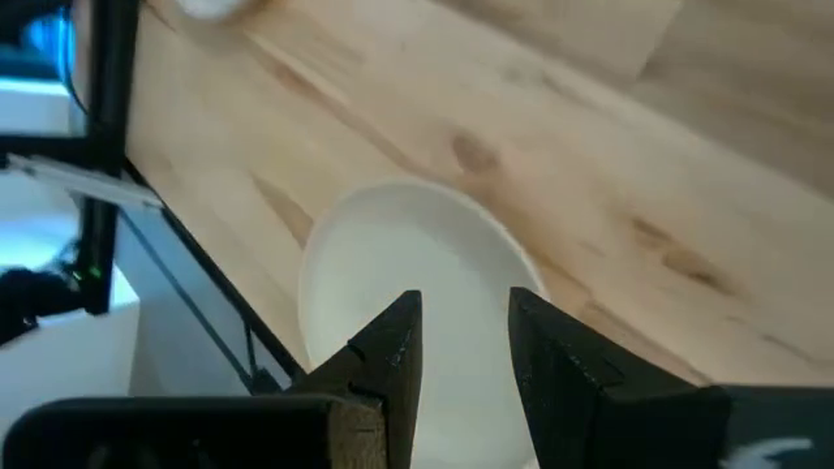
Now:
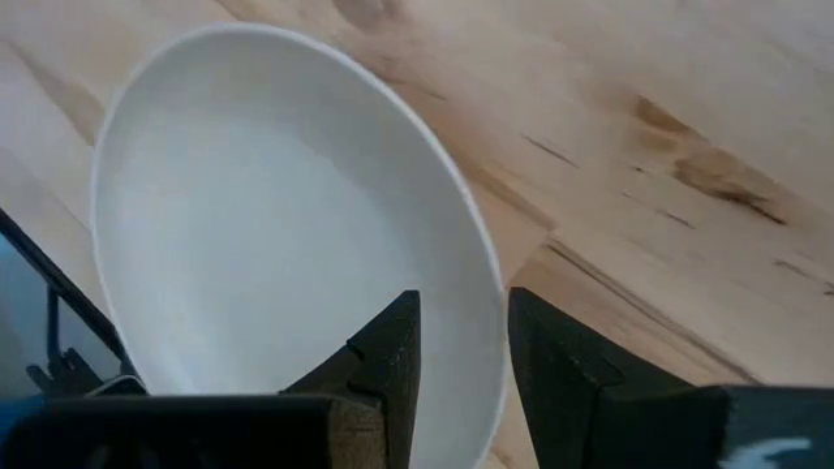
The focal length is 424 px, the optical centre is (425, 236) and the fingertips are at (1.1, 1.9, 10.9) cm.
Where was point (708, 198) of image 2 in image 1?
[684, 277]
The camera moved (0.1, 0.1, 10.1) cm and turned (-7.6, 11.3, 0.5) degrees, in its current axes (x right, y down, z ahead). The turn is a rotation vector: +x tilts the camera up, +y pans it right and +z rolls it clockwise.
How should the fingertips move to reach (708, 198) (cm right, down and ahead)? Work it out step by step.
Same point in image 1: (684, 277)
Lens distortion: small
Without the rotation = (684, 277) rotated by (7.6, -11.3, -0.5) degrees = (580, 218)
Parallax in x = 580 - 708 = -128 px
Pixels from centre = 580 - 425 = 155 px
Depth = (focal length · move right - pixels from centre · move ahead) / parallax = (424 · 0.1 - 155 · 10.1) / (-128) = (42.4 - 1565.5) / (-128) = -1523.1 / (-128) = 11.9 cm
Right of the camera = (x - centre x) · depth / focal length = (708 - 425) · 11.9 / 424 = 7.9 cm
Down from the camera = (y - centre y) · depth / focal length = (198 - 236) · 11.9 / 424 = -1.1 cm
Offset = (right, down, depth) - fingertips = (7.9, -1.1, 11.9) - (1.1, 1.9, 10.9) = (6.8, -3.0, 1.0) cm
Between the fingers? no
